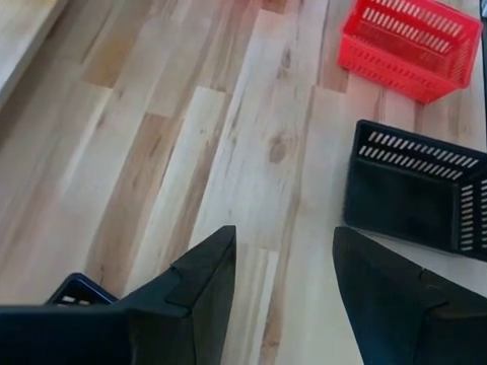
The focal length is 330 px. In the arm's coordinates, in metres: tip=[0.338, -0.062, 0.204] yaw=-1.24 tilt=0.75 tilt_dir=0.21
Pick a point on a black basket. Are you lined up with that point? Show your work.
Black basket: pixel (424, 197)
Where the gripper would land if lowered straight down: (246, 293)
Gap right in the image ≈ 0.200 m
Gap up in the image ≈ 0.105 m
Image right, in the arm's axes = (cos(yaw), sin(yaw)) = (cos(-1.24), sin(-1.24)) = (0.325, -0.946)
Image up, in the arm's axes = (-sin(yaw), cos(yaw)) = (0.946, 0.325)
Move = gap right × image right + gap up × image up = 0.200 × (0.325, -0.946) + 0.105 × (0.946, 0.325) = (0.164, -0.155) m
Goal = tip + move = (0.338, -0.062) + (0.164, -0.155) = (0.502, -0.217) m
Distance to move = √(0.164² + (-0.155)²) = 0.226 m
Lined up (within 0.02 m)? 0.226 ≥ 0.02, so no
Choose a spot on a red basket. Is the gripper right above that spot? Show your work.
Red basket: pixel (411, 39)
Where the gripper would land if lowered straight down: (246, 293)
Gap right in the image ≈ 0.216 m
Gap up in the image ≈ 0.329 m
Image right, in the arm's axes = (cos(yaw), sin(yaw)) = (cos(-1.24), sin(-1.24)) = (0.325, -0.946)
Image up, in the arm's axes = (-sin(yaw), cos(yaw)) = (0.946, 0.325)
Move = gap right × image right + gap up × image up = 0.216 × (0.325, -0.946) + 0.329 × (0.946, 0.325) = (0.381, -0.097) m
Goal = tip + move = (0.338, -0.062) + (0.381, -0.097) = (0.719, -0.159) m
Distance to move = √(0.381² + (-0.097)²) = 0.393 m
Lined up (within 0.02 m)? 0.393 ≥ 0.02, so no
